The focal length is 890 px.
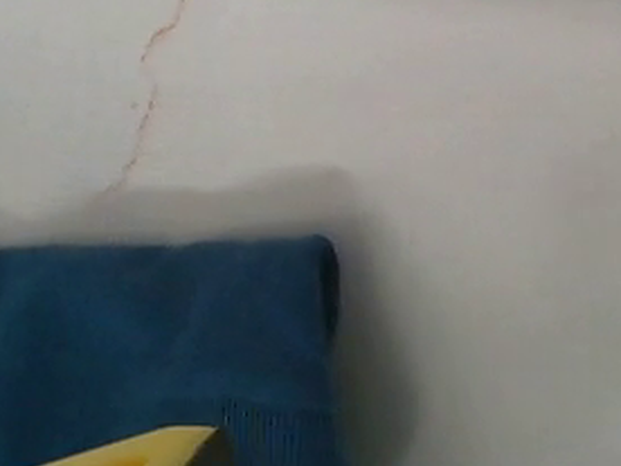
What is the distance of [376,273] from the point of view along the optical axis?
0.160 m

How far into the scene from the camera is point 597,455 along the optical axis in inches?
5.71

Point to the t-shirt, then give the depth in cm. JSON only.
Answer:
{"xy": [41, 336], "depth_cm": 18.9}

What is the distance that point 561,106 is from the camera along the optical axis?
13.6 cm

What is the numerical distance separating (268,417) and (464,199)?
0.049 m

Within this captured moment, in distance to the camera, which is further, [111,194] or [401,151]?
[111,194]

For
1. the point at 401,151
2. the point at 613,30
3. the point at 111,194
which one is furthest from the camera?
the point at 111,194

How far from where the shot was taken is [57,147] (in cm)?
19.4

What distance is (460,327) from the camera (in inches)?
6.04

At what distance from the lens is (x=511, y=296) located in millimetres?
147

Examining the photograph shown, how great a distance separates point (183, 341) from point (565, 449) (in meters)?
0.071

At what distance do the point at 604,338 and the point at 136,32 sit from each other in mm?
106

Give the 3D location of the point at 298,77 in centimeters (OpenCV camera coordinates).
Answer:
(-0.2, -2.8, 16.0)

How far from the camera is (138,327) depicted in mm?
178

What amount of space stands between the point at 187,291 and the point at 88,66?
0.168 ft

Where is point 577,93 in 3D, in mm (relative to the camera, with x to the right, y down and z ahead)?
(42, -22, 134)

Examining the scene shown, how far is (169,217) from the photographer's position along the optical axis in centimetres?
18.2

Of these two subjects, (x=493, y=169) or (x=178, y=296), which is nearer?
(x=493, y=169)
